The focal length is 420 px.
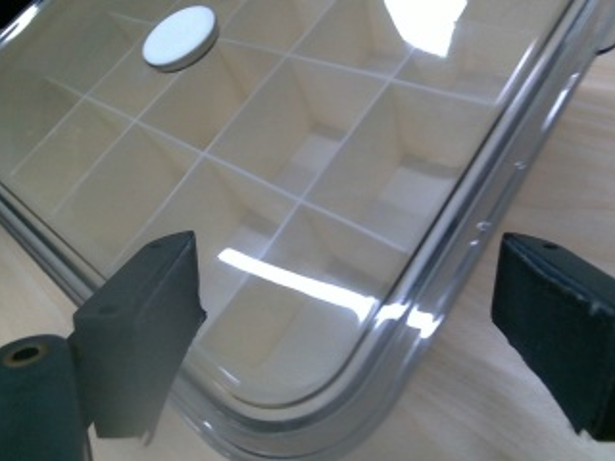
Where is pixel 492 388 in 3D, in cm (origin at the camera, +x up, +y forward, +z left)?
(-5.6, 14.8, -6.6)

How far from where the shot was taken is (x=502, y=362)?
0.495 ft

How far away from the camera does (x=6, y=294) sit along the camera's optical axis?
259 millimetres

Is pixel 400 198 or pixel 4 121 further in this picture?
pixel 4 121

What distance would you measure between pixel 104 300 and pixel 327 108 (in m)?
0.165

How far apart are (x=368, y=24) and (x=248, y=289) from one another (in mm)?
160

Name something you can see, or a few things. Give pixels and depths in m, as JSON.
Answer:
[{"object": "disc", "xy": [181, 35], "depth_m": 0.172}]

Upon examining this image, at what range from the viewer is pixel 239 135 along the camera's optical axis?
19.1 centimetres

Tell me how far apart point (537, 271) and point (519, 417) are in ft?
0.287

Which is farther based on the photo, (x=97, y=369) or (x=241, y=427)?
(x=241, y=427)

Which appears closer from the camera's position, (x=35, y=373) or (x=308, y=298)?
(x=35, y=373)

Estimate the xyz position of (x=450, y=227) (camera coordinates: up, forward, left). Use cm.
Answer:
(0.1, 9.4, -3.2)

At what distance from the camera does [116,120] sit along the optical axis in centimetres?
22.8

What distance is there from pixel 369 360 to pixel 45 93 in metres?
0.268

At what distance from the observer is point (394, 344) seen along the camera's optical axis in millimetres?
87

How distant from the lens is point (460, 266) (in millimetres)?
94

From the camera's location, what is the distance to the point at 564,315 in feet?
0.240

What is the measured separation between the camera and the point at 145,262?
0.266 ft
